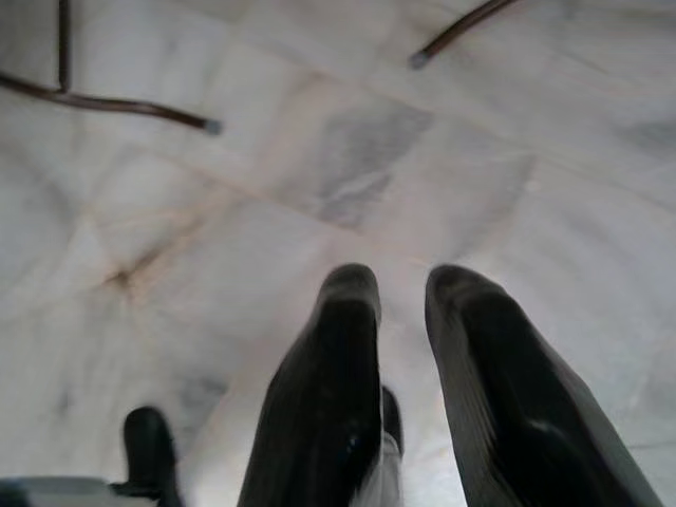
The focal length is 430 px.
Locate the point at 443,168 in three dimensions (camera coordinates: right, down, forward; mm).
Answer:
(177, -140, 732)

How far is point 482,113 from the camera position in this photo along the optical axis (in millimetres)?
778

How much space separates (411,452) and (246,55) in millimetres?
761

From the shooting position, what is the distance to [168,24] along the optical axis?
0.856 metres

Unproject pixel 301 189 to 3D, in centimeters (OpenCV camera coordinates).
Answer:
(-6.6, -10.5, 74.2)

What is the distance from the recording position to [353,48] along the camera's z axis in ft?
2.695

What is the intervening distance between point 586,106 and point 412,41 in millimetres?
354

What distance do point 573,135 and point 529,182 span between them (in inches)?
5.96

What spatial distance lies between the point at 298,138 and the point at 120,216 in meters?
0.350

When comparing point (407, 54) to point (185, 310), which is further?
point (407, 54)

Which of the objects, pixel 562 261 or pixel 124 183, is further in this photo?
pixel 124 183

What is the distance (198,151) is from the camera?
788 mm

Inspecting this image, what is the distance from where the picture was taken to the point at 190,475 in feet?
2.094

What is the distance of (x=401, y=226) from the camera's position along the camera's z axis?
2.306 ft

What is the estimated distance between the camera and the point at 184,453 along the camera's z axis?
0.646m

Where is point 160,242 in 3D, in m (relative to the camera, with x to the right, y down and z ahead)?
(-0.311, -0.014, 0.740)

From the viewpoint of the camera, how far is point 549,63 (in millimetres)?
825

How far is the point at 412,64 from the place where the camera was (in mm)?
803

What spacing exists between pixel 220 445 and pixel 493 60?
829mm

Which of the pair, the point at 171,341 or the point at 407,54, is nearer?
the point at 171,341

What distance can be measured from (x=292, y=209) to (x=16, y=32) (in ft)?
2.347
